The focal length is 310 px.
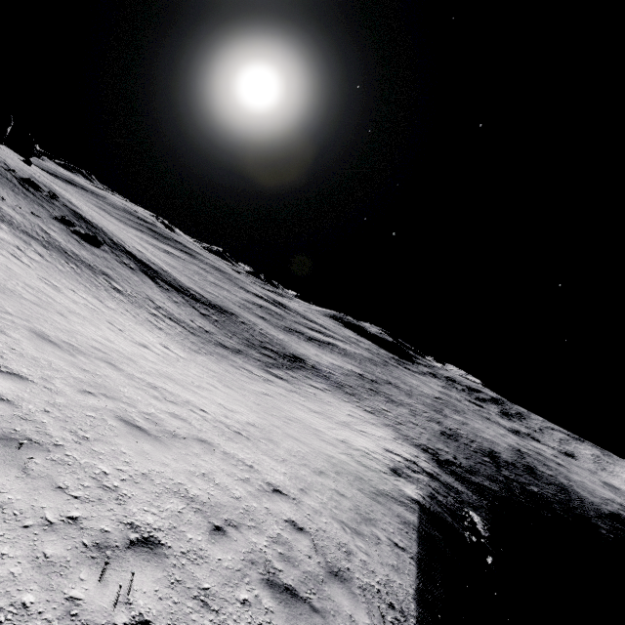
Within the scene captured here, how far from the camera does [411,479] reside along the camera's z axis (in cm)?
1972

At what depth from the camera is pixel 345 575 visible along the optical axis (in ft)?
20.2

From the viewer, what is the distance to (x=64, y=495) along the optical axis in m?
3.75

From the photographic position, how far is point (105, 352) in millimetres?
10406

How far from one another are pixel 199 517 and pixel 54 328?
320 inches

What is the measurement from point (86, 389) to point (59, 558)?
15.0 feet

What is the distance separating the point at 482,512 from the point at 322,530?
1018 inches

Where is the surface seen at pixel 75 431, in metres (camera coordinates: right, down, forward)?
(-3.84, 1.92, 5.07)

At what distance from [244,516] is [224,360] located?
21.0m

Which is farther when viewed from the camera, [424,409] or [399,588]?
[424,409]

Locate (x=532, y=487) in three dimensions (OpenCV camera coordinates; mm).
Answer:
(29355, 23367, 41656)

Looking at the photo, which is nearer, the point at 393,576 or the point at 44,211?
the point at 393,576

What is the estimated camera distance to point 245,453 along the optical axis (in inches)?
342

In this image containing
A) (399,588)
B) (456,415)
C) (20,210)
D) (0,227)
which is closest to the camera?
(399,588)

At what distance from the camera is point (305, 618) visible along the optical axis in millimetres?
4465

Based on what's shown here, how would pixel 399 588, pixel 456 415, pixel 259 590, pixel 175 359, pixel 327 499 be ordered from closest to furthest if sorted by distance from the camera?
pixel 259 590 → pixel 399 588 → pixel 327 499 → pixel 175 359 → pixel 456 415

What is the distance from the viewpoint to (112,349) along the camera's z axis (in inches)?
444

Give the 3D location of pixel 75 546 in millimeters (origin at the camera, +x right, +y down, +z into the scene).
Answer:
(-2451, 2421, 3234)

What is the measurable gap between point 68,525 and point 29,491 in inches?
24.4

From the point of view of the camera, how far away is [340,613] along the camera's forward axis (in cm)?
507

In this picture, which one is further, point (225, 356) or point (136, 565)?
point (225, 356)

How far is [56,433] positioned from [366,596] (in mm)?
6251

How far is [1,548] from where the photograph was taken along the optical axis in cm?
280
